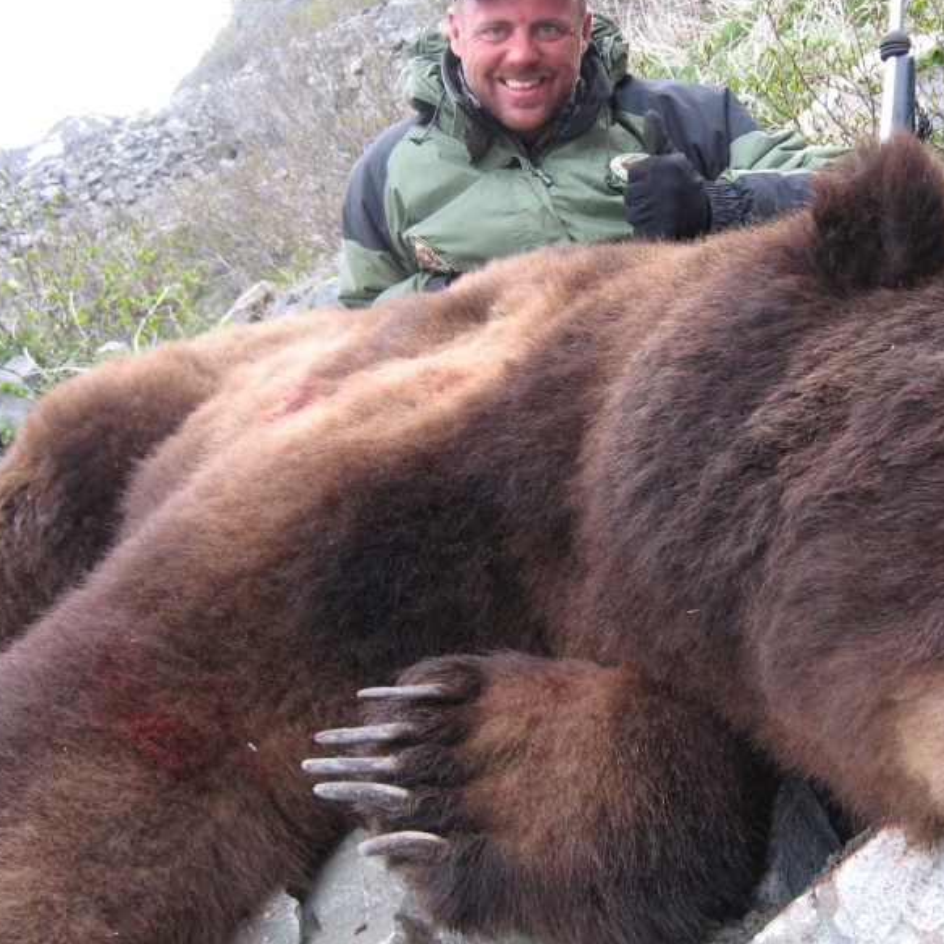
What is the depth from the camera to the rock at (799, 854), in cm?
193.3
